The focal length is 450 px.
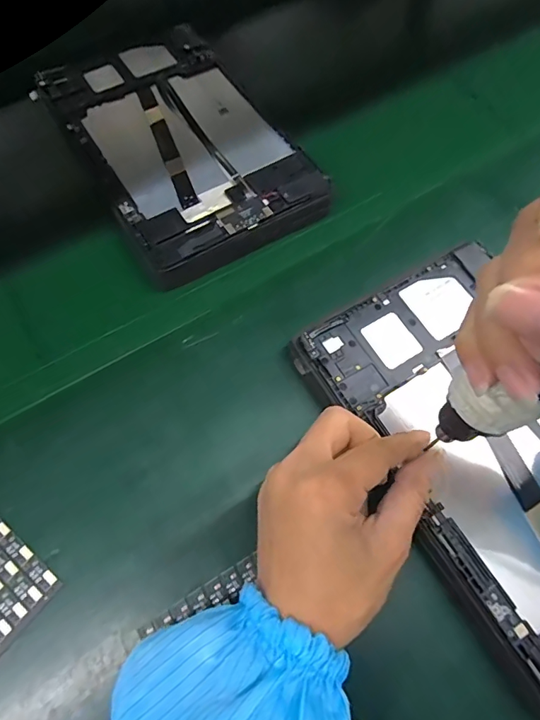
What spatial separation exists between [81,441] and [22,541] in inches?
2.48

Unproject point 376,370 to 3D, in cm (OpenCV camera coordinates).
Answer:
(6.6, 0.6, 28.1)

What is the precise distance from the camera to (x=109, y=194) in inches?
13.57

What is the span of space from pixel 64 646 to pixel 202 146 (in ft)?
1.161

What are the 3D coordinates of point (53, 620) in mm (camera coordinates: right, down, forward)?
(-117, 141, 245)

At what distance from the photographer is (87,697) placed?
23.1 cm

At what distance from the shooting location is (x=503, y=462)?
26.3 cm

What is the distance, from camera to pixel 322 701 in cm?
18.5

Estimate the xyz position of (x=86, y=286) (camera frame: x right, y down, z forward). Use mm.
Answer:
(-145, -58, 357)

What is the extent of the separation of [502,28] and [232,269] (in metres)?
1.003

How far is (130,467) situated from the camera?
282 mm

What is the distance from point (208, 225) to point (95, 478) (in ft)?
0.623

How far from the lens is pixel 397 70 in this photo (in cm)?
111.4

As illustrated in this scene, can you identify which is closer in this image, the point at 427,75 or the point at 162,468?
the point at 162,468

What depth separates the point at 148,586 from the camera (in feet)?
0.838

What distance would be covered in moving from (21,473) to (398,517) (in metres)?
0.222

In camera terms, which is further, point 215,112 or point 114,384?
point 215,112

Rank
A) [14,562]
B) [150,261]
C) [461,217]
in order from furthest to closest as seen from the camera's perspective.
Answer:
[461,217], [150,261], [14,562]

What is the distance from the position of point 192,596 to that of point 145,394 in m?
0.125

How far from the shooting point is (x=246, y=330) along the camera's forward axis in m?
0.315

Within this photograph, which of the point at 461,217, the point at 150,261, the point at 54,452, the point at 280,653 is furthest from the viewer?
the point at 461,217

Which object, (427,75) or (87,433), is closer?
(87,433)

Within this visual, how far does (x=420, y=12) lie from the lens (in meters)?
1.006
